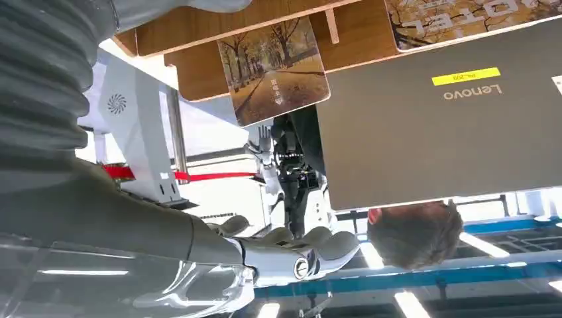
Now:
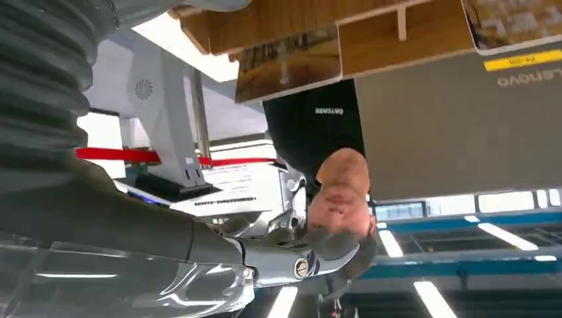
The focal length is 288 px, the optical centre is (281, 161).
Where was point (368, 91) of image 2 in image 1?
[328, 105]
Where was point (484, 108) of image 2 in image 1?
[433, 120]
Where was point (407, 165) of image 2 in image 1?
[364, 175]
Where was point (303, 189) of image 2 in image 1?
[281, 203]
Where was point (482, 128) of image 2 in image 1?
[431, 139]
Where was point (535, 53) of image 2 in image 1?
[475, 70]
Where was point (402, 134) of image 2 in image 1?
[359, 146]
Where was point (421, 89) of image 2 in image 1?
[376, 103]
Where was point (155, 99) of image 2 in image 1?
[128, 113]
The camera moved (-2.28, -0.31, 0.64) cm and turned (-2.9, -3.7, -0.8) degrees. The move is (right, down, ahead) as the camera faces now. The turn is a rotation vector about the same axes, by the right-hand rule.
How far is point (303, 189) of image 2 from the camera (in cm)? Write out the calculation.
Match in image 1: (281, 203)
Lens distortion: small
Without the rotation = (281, 203) rotated by (2.9, 3.7, 0.8) degrees = (299, 188)
Disparity in x = 299 - 303 = -4 px, too small to triangulate
Estimated depth ≈ 182.2 cm
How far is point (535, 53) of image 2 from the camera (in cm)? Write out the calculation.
Match in image 1: (475, 70)
Lens distortion: small
Without the rotation = (475, 70) rotated by (2.9, 3.7, 0.8) degrees = (509, 52)
Disparity in x = 509 - 535 = -26 px
Pixels from centre = 509 - 281 = 228 px
Depth = (focal length * move right - pixels from centre * move ahead) / disparity = (288 * (-2.28) - 228 * 0.64) / (-26) = (-656.64 - 145.92) / (-26) = -802.56 / (-26) = 30.9 cm
